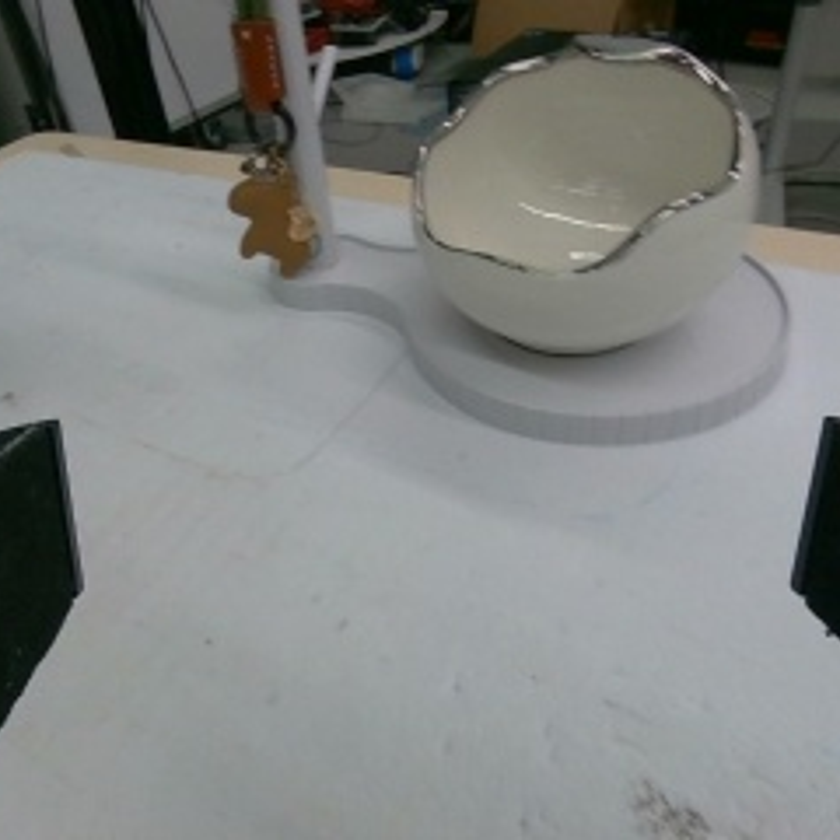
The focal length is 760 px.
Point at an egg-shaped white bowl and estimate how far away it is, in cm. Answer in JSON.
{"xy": [586, 173], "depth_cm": 34.4}
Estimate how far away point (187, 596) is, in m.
0.267
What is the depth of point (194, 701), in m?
0.235
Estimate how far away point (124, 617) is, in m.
0.264
